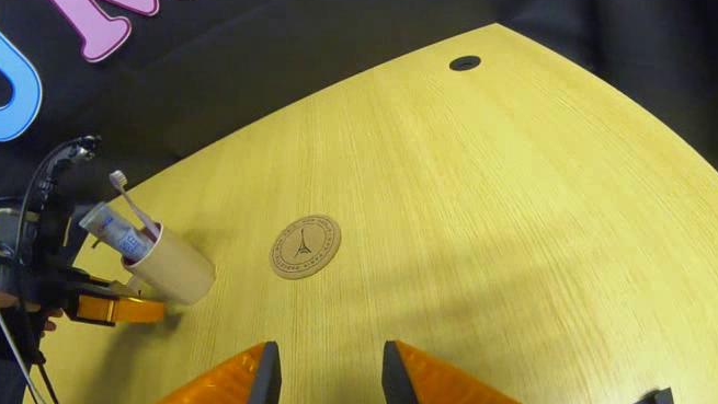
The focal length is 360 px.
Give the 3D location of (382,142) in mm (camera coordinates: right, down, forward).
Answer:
(32, -90, 468)

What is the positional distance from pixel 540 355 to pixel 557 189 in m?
0.172

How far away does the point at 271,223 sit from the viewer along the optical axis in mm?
445

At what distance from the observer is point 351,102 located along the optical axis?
582 mm

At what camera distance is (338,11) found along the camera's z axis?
1.751ft

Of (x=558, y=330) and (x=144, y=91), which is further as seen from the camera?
(x=144, y=91)

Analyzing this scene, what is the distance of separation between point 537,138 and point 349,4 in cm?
41.4

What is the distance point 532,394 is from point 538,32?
0.695m

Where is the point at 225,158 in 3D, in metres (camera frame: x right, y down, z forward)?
(-0.258, -0.097, 0.643)

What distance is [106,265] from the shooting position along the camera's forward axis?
0.586m

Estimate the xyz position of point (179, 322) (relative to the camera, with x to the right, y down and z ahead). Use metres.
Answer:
(-0.224, 0.176, 0.381)

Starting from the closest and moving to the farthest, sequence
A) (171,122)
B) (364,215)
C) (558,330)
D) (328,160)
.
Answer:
(558,330) → (364,215) → (328,160) → (171,122)

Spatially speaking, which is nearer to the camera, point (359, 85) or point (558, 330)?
point (558, 330)

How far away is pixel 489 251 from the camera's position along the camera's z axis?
0.291 meters

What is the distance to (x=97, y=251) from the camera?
65.5cm

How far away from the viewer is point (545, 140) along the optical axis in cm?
34.4

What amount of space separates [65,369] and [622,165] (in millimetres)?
882

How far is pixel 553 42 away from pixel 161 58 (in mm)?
761

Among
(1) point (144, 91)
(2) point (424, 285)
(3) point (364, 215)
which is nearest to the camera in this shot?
(2) point (424, 285)

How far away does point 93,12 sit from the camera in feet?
1.281

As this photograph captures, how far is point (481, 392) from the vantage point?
0.331 ft

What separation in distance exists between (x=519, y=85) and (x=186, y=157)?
0.691 metres

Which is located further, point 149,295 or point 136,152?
point 136,152
